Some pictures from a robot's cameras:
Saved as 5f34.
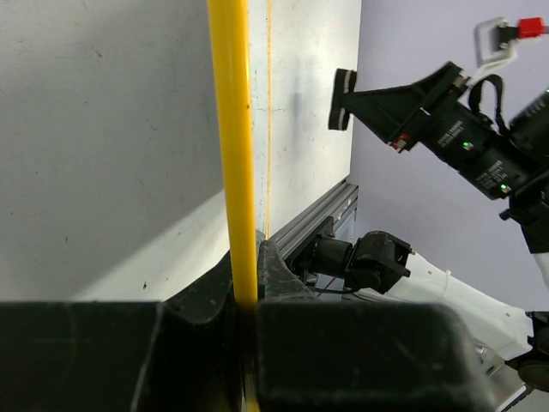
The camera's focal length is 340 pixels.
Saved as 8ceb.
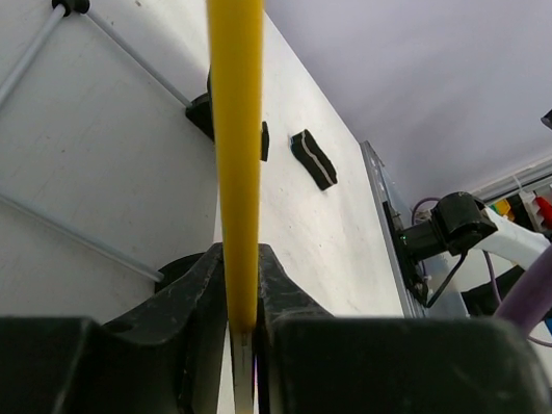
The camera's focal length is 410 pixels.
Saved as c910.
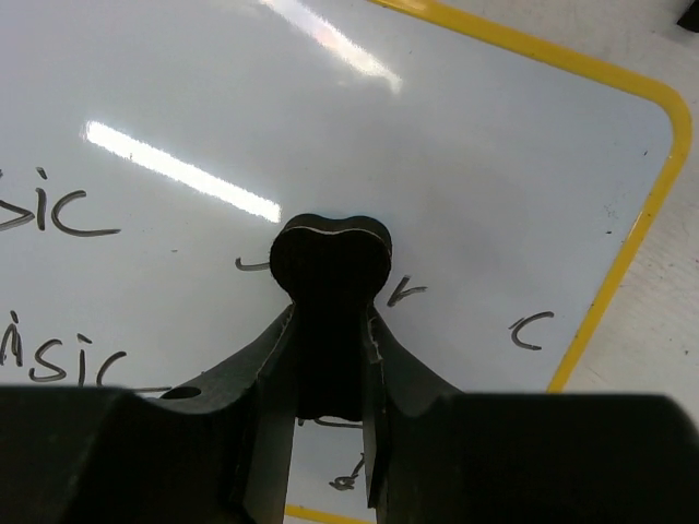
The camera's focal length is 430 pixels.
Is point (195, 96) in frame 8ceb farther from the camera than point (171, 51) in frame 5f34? yes
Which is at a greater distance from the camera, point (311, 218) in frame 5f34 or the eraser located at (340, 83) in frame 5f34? point (311, 218) in frame 5f34
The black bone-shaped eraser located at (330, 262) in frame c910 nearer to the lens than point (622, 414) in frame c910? no
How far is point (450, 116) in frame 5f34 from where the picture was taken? 0.348 meters
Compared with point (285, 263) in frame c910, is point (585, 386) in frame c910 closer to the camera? no
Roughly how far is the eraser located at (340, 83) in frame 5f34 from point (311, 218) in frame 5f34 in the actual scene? 0.234 meters
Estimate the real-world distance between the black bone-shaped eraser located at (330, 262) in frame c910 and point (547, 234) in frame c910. 0.102 meters
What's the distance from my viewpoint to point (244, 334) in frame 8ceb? 0.093 meters
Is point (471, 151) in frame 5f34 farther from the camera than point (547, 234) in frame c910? yes
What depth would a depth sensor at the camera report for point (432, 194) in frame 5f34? 0.730 meters
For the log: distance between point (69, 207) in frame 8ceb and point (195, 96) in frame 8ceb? 0.177 meters
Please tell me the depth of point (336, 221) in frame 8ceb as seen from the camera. 0.489 meters
